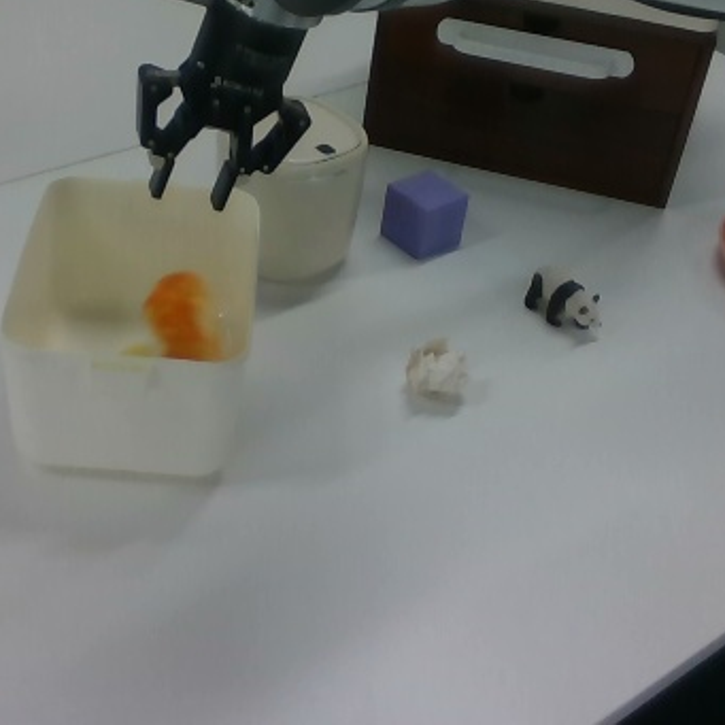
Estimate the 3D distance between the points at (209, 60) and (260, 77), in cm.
3.9
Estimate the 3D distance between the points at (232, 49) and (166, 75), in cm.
6.1
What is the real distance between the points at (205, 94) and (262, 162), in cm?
7.9
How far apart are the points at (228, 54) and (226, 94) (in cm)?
4.9
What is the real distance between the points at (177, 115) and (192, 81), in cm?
4.4
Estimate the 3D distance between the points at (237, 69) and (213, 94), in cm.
3.7
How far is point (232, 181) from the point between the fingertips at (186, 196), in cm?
4.1
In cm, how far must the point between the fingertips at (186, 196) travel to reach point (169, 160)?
4.6
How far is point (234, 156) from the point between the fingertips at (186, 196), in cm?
5.6
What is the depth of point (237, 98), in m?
0.975
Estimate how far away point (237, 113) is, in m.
0.983
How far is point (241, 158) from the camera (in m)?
1.006
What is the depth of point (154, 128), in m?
0.974
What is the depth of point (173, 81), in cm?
96.3
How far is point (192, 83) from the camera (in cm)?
96.0
